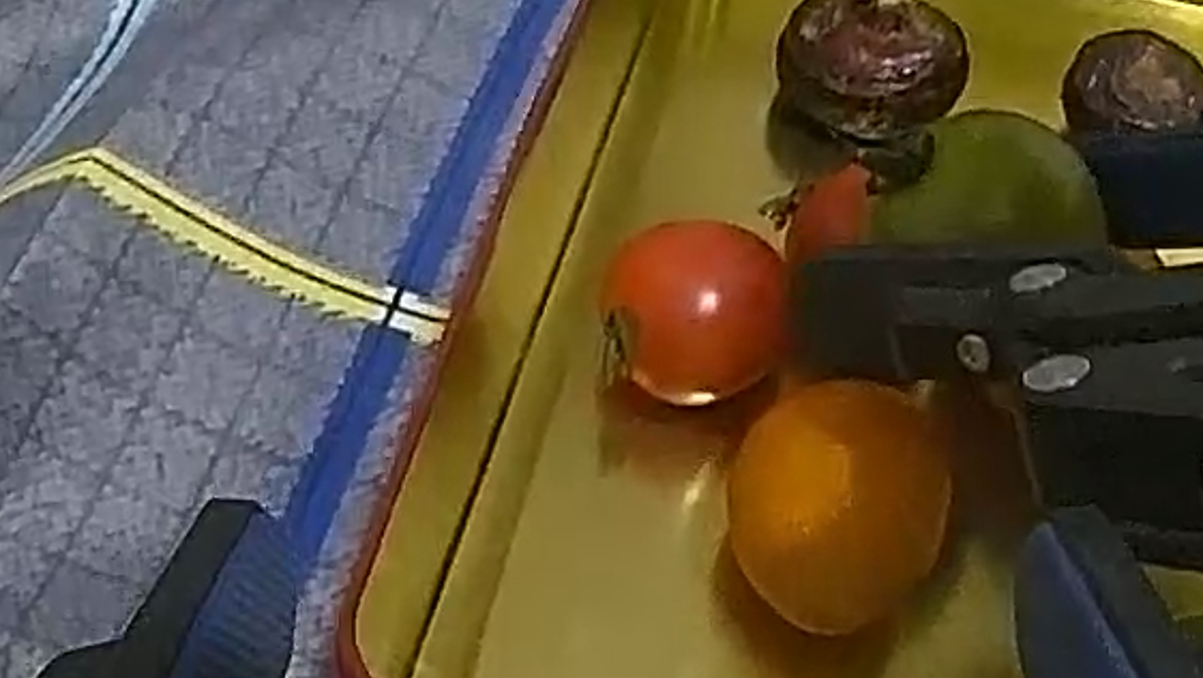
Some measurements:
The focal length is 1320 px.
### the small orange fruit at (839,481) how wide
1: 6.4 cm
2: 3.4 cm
2

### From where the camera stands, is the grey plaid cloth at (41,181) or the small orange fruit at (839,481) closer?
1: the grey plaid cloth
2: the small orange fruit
2

